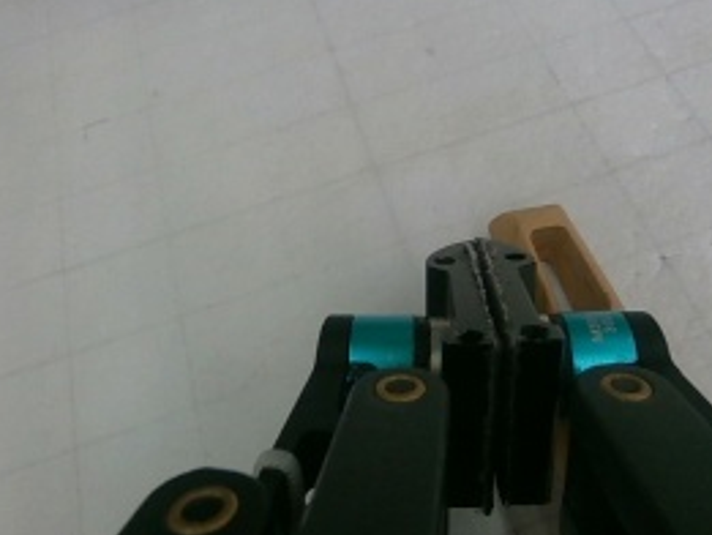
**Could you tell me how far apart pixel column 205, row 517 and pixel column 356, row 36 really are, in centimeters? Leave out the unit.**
12.8

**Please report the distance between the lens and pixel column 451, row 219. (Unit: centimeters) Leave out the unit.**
12.3

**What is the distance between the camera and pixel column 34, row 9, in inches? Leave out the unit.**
7.1

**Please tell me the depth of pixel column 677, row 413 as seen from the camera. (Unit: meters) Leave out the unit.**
0.060

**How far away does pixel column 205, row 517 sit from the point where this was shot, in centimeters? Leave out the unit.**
5.6

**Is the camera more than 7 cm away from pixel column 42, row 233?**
yep

